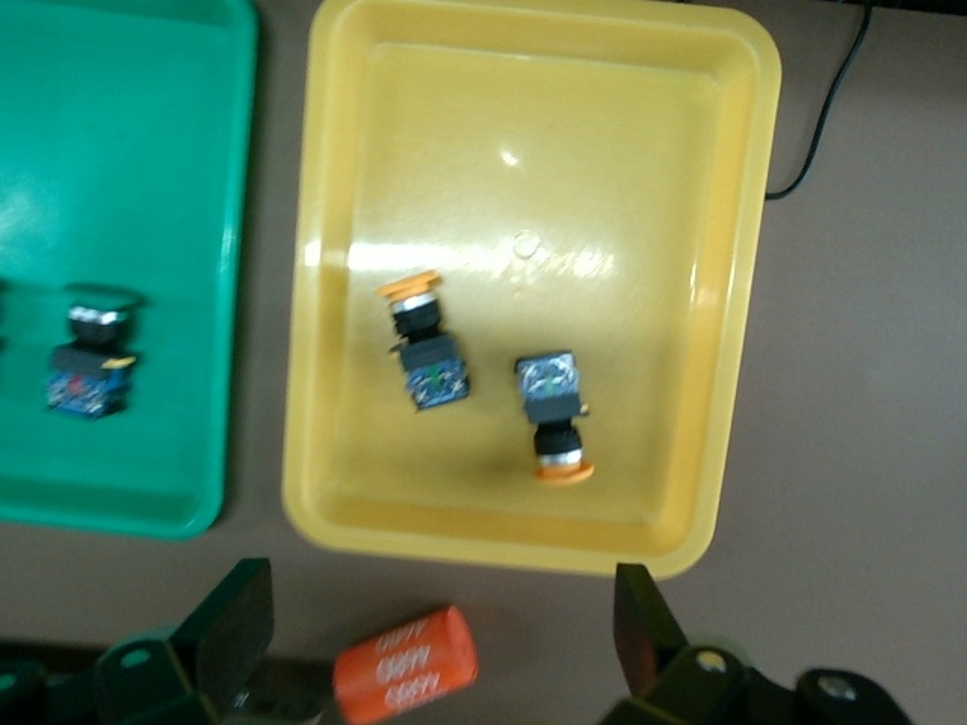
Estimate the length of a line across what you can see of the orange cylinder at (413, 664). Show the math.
Real size ≈ 9.3 cm
Opposite edges: (334, 697), (472, 640)
Size in the image = √((472 − 334)² + (697 − 640)²) = 149 px
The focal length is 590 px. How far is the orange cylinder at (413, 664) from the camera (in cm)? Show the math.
Depth = focal length × real size ÷ size in the image = 590 × 9.3 ÷ 149 = 36.8 cm
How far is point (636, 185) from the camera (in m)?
0.359
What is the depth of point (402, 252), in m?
0.365
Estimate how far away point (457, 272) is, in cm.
36.7
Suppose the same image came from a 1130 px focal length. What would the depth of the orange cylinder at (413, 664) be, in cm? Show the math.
Depth = focal length × real size ÷ size in the image = 1130 × 9.3 ÷ 149 = 70.5 cm
